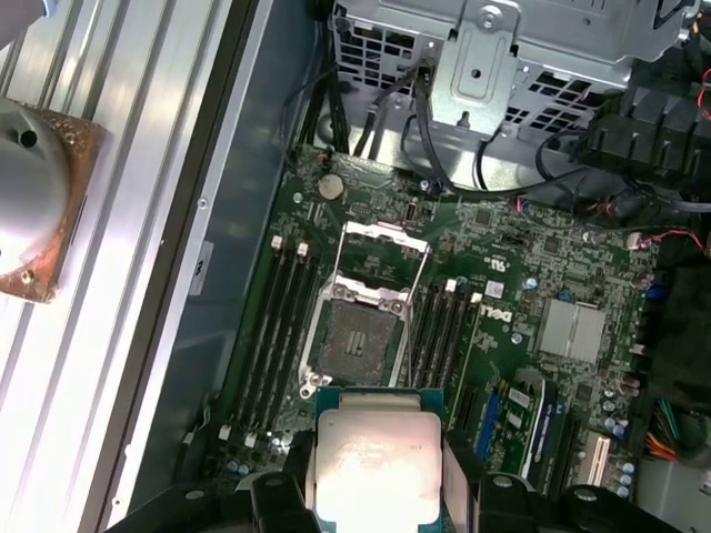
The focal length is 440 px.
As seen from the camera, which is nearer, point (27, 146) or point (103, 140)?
point (27, 146)

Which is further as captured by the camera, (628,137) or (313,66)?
(313,66)

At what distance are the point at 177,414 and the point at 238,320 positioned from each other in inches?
3.80

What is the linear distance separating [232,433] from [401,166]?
0.249 metres

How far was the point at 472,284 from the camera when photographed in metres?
0.344

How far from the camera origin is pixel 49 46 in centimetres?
38.2

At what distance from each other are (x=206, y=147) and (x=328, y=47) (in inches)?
7.16

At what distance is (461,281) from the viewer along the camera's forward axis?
33.4 cm

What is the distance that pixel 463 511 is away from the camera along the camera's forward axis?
4.63 inches

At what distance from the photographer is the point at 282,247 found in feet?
1.108

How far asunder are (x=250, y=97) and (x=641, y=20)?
232 millimetres

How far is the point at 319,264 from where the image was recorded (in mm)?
348

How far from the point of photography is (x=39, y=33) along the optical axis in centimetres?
38.3

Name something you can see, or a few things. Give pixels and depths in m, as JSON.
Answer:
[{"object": "cpu", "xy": [372, 468], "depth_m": 0.149}, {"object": "black motherboard socket", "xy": [358, 334], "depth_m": 0.342}]

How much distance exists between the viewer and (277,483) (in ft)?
0.345

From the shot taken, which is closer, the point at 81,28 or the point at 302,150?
the point at 302,150

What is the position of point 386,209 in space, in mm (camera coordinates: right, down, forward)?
(26, -49, 351)

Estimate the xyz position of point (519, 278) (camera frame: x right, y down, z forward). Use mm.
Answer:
(131, 6, 347)
